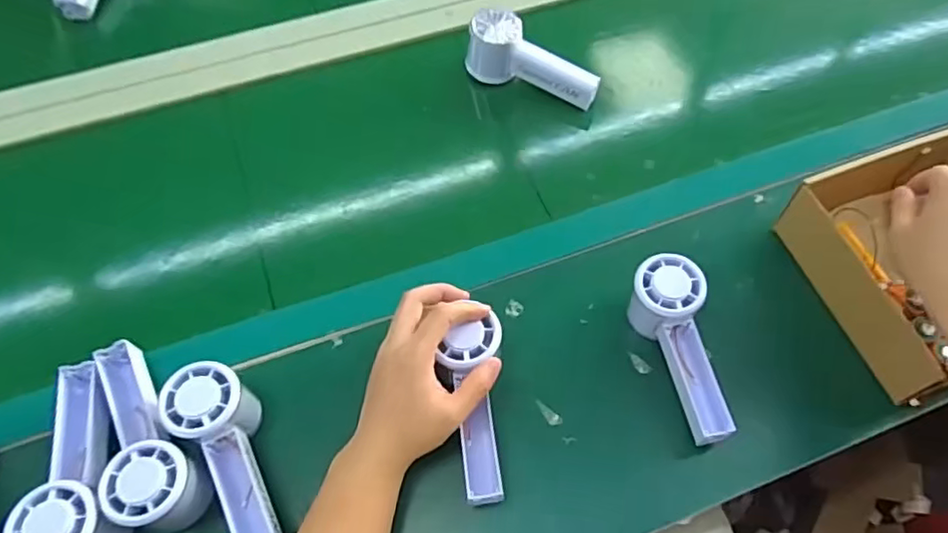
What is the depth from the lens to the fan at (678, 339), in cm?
51.4
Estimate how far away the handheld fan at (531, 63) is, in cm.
66.5
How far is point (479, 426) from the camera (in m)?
0.454
